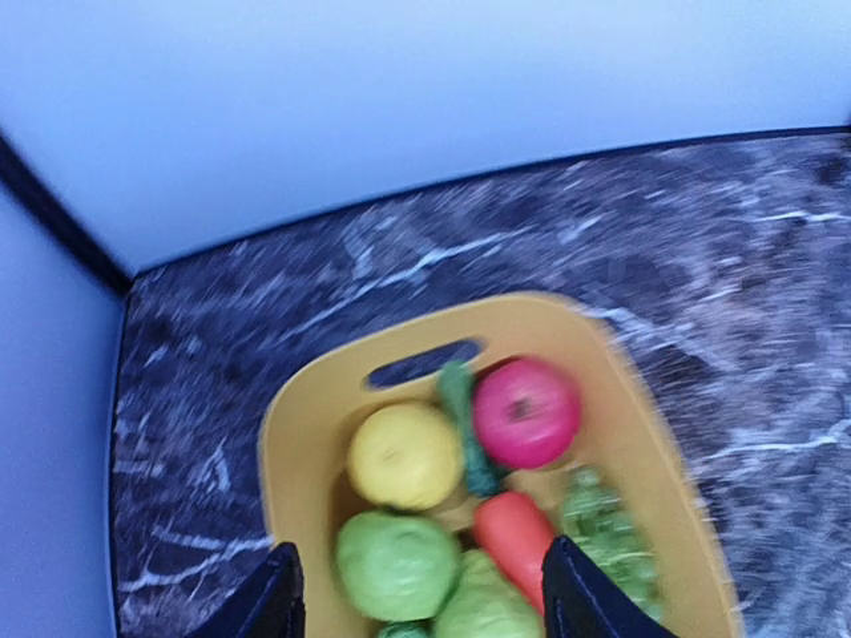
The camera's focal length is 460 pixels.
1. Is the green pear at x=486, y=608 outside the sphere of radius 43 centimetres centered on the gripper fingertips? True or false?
false
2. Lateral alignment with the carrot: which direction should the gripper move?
right
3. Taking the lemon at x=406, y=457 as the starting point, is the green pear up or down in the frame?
down
